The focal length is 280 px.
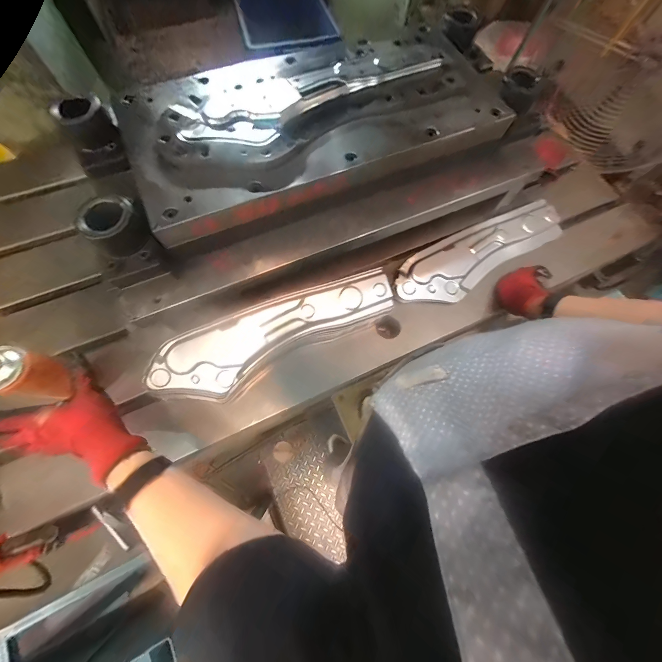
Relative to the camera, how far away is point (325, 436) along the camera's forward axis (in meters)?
1.231

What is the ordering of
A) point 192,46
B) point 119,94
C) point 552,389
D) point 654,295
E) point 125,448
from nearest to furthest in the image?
1. point 552,389
2. point 125,448
3. point 119,94
4. point 192,46
5. point 654,295

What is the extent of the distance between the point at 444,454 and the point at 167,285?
0.447m

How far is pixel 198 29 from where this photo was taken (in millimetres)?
1134

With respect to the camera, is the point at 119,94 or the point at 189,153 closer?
the point at 189,153

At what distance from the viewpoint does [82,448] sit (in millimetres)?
344

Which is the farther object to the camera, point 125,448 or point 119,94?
point 119,94

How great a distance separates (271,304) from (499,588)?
1.414ft

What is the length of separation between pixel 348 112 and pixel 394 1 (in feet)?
2.334

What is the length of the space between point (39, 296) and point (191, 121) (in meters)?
0.462

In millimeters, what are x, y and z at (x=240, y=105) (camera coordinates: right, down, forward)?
(-140, -350, 438)

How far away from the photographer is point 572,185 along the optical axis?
954 mm

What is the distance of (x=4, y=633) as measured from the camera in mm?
748

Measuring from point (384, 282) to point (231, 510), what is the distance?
1.362ft

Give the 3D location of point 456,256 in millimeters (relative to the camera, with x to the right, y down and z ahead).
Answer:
(275, -163, 620)

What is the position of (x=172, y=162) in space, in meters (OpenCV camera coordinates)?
(-0.230, -0.244, 0.409)

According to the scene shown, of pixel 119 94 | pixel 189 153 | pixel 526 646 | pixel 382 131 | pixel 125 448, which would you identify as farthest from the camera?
pixel 119 94

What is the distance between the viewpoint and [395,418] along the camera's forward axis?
0.797 ft

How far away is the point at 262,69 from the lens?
1.628ft

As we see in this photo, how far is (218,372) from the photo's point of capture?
471mm

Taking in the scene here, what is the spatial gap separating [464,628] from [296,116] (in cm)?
57.3

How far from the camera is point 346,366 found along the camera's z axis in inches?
25.29

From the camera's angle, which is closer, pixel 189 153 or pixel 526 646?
pixel 526 646
